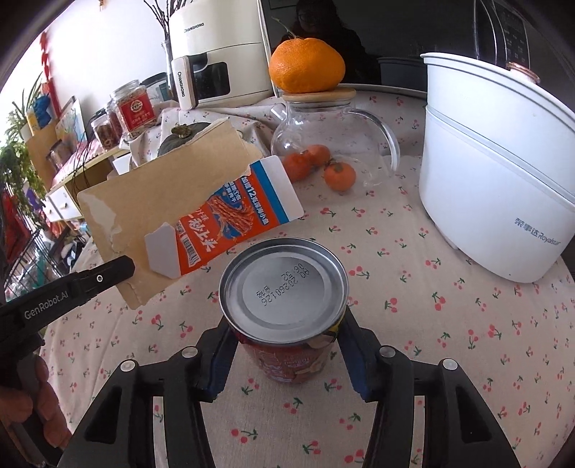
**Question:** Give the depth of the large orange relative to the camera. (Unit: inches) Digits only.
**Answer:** 6.1

